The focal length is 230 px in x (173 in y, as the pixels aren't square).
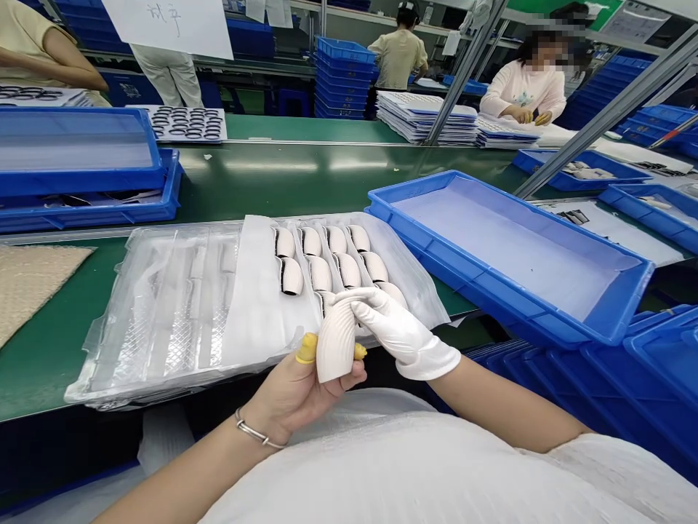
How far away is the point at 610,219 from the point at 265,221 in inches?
48.39

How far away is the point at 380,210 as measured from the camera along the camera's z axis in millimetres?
535

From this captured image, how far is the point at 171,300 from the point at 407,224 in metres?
0.478

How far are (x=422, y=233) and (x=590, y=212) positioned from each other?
0.889 m

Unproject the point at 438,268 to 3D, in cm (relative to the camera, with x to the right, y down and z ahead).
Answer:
(20.1, 2.0, 50.1)

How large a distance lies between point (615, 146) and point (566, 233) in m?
1.807

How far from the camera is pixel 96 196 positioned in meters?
0.618

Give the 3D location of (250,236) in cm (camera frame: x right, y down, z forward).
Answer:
(-18.7, -6.5, 43.8)

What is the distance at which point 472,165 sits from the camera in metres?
1.330

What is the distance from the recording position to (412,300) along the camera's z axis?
396 mm

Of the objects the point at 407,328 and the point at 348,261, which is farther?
the point at 348,261

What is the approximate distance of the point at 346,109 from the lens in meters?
2.002

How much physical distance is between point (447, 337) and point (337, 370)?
126.5 cm

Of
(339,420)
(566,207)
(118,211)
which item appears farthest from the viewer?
(566,207)

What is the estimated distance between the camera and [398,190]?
59.4cm

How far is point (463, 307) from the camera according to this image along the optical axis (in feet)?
1.664

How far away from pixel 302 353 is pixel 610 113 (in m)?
0.935

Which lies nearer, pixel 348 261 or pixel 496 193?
pixel 348 261

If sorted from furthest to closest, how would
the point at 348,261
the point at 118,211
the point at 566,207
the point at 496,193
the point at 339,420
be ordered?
the point at 566,207 → the point at 496,193 → the point at 118,211 → the point at 348,261 → the point at 339,420

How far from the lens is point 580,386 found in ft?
1.232

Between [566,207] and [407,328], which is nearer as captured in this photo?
[407,328]

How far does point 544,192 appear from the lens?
106.0 centimetres

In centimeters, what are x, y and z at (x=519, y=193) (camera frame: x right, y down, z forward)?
(57.4, -30.5, 74.5)
